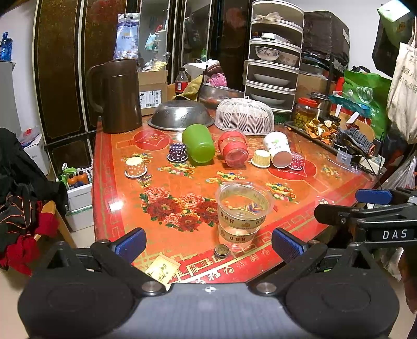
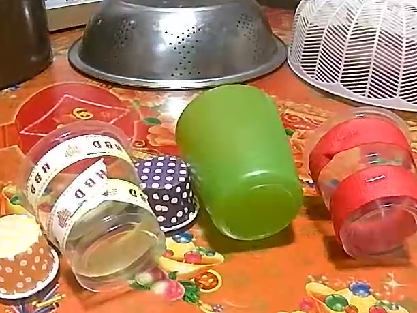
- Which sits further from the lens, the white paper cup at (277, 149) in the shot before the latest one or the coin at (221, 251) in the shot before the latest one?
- The white paper cup.
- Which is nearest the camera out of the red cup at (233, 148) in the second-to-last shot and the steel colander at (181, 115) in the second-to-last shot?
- The red cup.
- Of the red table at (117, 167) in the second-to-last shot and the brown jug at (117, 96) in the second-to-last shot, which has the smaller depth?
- The red table.
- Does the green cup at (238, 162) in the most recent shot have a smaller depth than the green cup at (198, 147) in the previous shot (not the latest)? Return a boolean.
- True
